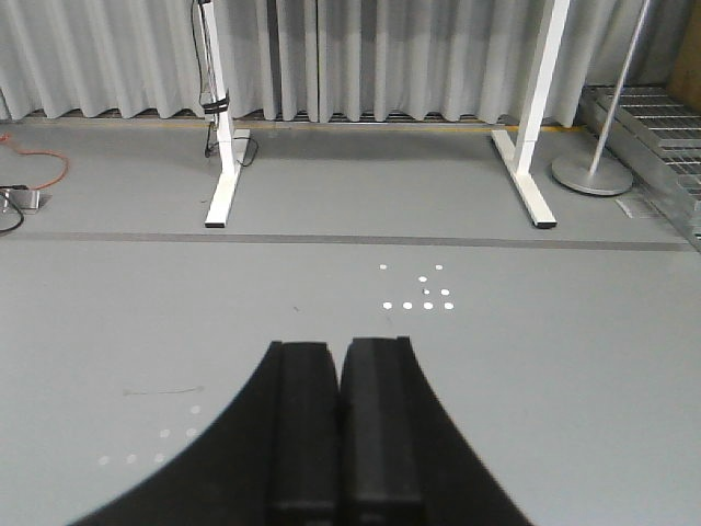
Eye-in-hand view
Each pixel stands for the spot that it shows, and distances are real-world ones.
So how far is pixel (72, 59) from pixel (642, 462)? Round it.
229 cm
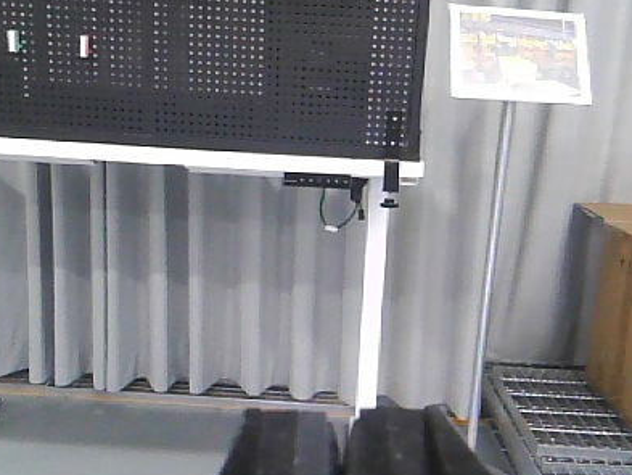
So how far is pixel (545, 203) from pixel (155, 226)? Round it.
113 cm
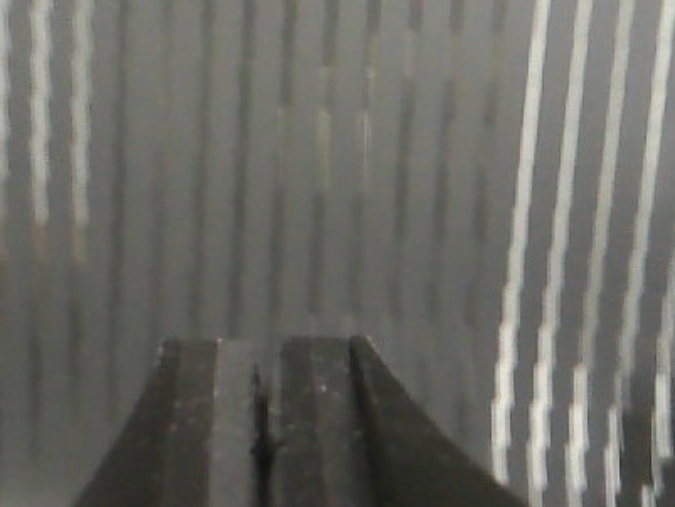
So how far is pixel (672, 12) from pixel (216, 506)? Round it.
31 cm
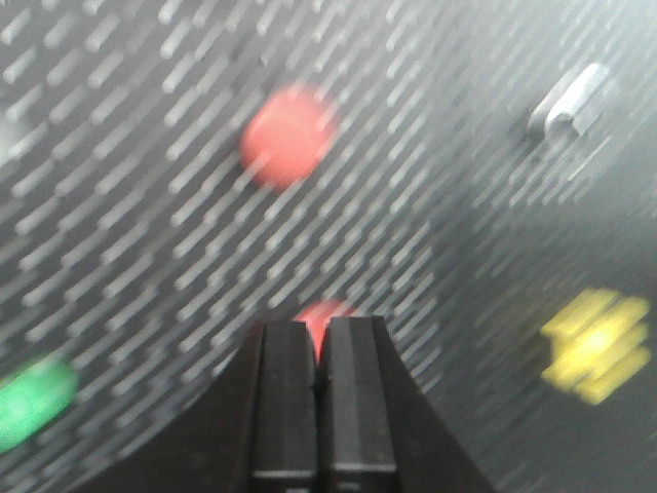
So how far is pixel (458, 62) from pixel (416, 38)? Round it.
3 cm
